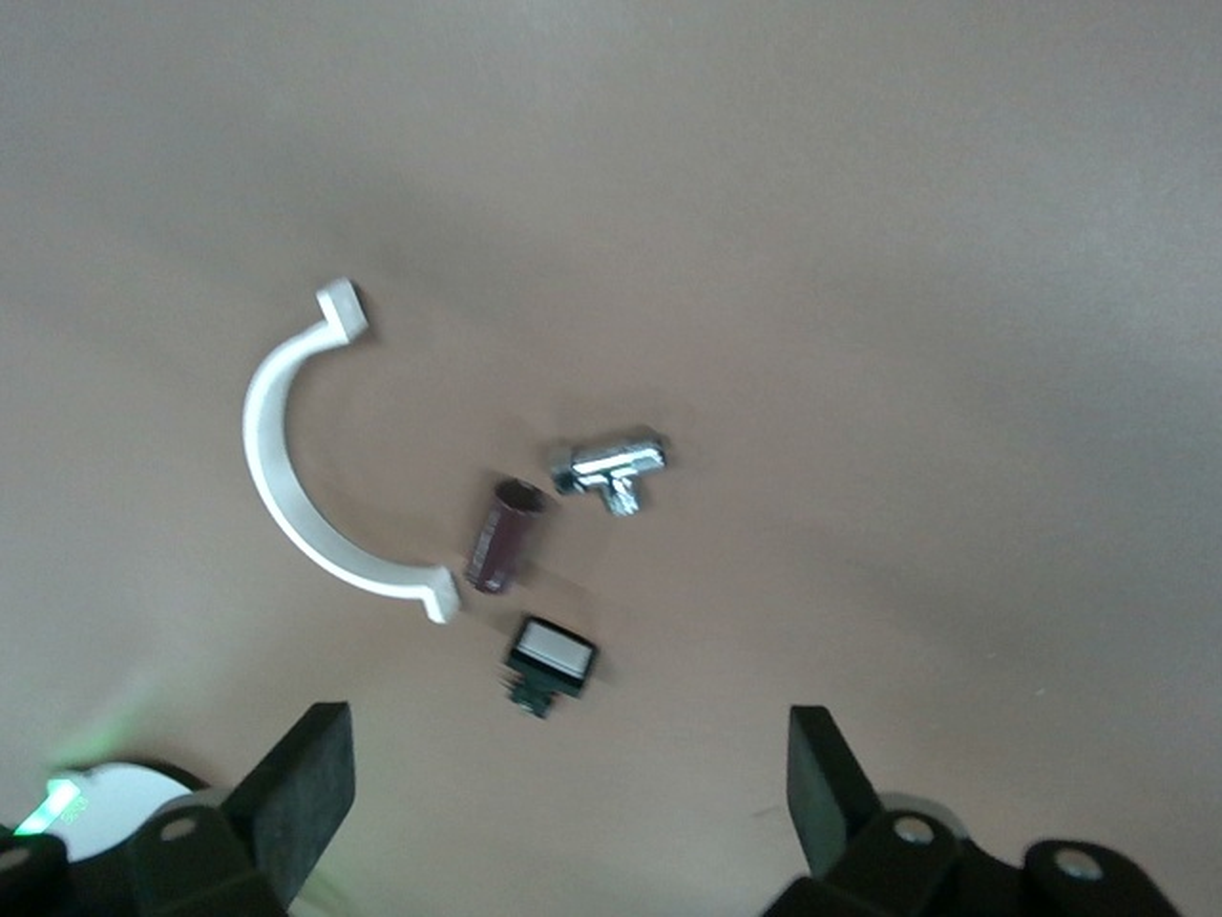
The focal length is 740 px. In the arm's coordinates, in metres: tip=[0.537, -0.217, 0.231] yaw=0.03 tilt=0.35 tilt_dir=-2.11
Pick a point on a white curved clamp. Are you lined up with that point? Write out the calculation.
White curved clamp: at (430, 583)
Going straight down, the gripper lands at: (684, 417)
Gap right in the image ≈ -0.146 m
Gap up in the image ≈ -0.105 m
Image right, in the arm's axes = (cos(yaw), sin(yaw)) = (cos(0.03), sin(0.03)) = (1.000, 0.030)
Image up, in the arm's axes = (-sin(yaw), cos(yaw)) = (-0.030, 1.000)
Move = gap right * image right + gap up * image up = -0.146 * (1.000, 0.030) + (-0.105) * (-0.030, 1.000) = (-0.143, -0.109) m
Goal = tip + move = (0.537, -0.217) + (-0.143, -0.109) = (0.394, -0.326) m
Length of the move = sqrt((-0.143)^2 + (-0.109)^2) = 0.180 m
Lined up (within 0.02 m)? 0.180 >= 0.02, so no
